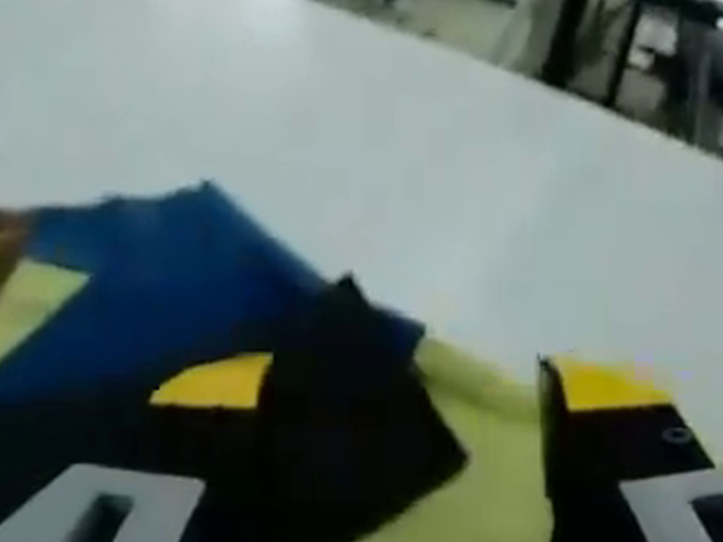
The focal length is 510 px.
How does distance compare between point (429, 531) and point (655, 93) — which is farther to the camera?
point (655, 93)

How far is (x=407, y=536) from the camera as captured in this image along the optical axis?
0.151 meters

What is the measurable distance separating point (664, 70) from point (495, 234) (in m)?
2.211

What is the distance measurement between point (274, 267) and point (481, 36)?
338.0 cm

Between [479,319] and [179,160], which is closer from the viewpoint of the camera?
[479,319]

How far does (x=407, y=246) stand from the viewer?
0.260 metres

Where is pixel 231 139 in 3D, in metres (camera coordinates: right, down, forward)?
(-0.087, -0.084, 0.318)

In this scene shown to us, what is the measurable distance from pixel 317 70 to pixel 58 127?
22.8 cm

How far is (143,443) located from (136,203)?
206 mm

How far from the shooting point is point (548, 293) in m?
0.242

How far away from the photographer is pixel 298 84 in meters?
0.389

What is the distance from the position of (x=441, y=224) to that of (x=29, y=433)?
0.741 feet

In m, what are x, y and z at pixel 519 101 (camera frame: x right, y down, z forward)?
(0.141, -0.149, 0.417)

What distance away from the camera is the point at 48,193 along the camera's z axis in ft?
0.824

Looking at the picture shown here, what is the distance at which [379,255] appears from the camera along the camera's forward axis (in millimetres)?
253

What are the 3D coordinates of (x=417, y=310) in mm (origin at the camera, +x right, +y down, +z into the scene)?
(25, 18, 227)

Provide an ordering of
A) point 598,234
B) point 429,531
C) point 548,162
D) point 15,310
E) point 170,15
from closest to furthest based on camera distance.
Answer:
point 429,531 → point 15,310 → point 598,234 → point 548,162 → point 170,15

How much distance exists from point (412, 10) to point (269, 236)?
367.2cm

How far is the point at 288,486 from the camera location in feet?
0.523

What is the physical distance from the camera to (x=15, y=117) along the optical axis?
0.990 ft

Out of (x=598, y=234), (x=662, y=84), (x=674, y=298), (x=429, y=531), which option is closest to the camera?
(x=429, y=531)

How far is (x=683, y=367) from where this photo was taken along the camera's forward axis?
20.5 cm

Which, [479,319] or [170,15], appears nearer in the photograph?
[479,319]
